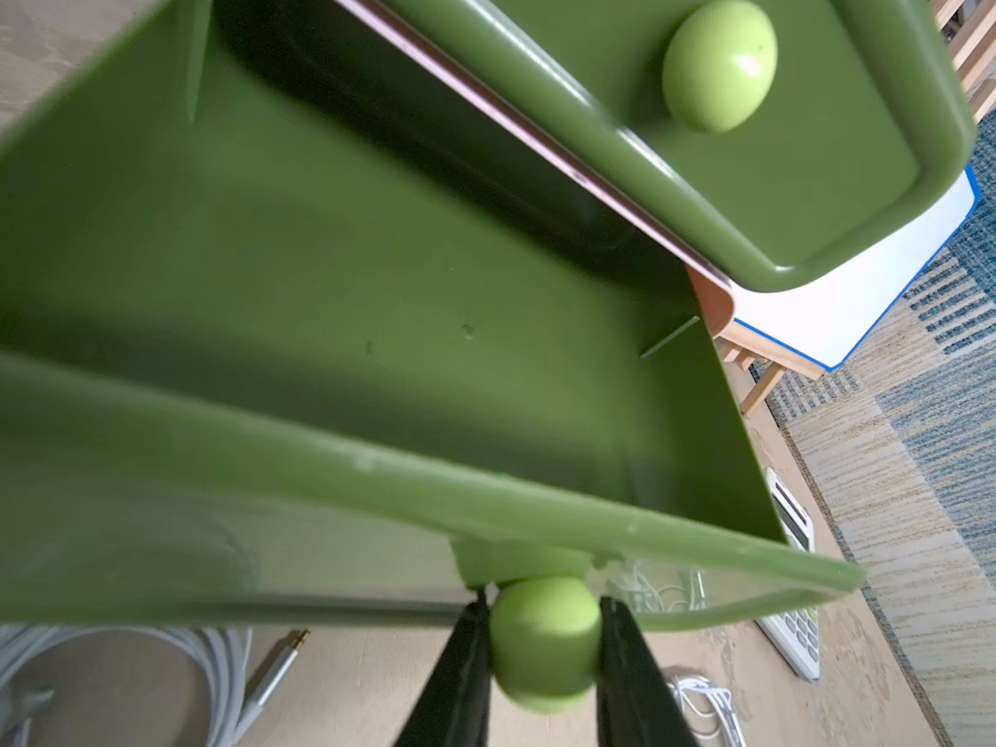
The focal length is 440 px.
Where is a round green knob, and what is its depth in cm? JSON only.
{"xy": [722, 49], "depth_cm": 8.7}
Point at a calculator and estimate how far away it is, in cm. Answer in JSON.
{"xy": [792, 629], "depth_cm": 33.5}
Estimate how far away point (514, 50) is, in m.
0.089
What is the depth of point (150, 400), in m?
0.041
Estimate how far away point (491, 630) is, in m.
0.079
